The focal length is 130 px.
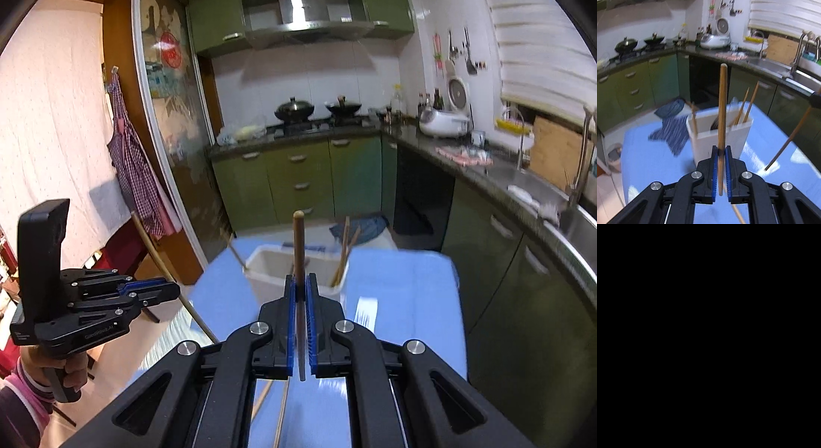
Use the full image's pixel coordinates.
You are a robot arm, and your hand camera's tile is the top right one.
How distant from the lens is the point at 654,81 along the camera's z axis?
151.2 cm

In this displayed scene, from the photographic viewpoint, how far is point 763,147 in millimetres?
412

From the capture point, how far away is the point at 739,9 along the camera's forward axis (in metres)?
1.186

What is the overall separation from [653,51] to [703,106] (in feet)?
3.124

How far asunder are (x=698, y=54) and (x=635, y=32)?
3.737 feet

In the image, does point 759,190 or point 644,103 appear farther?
point 644,103

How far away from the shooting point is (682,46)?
64.50 inches

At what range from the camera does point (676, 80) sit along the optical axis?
1751 millimetres

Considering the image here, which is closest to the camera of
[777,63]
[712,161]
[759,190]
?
[759,190]

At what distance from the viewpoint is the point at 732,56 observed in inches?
42.48

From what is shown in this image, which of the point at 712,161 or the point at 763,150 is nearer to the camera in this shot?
the point at 712,161

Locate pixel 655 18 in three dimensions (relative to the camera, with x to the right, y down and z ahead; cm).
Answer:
(-84.9, -142.2, 148.1)

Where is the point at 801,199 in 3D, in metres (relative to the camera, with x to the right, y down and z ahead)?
(0.049, 0.047, 0.045)

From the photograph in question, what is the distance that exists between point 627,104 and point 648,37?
0.948 m

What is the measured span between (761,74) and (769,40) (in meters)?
0.659

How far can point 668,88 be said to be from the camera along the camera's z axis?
5.673 ft

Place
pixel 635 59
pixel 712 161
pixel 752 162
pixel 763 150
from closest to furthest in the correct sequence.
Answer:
pixel 712 161, pixel 752 162, pixel 763 150, pixel 635 59

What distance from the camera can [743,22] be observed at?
124.2 cm

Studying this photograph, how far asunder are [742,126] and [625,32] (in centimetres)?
200.2

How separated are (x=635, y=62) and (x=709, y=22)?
1.181m

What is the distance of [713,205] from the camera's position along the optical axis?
26.4 cm

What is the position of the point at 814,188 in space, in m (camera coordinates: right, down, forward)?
(0.331, 0.242, 0.256)

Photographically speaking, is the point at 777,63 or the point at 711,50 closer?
the point at 777,63
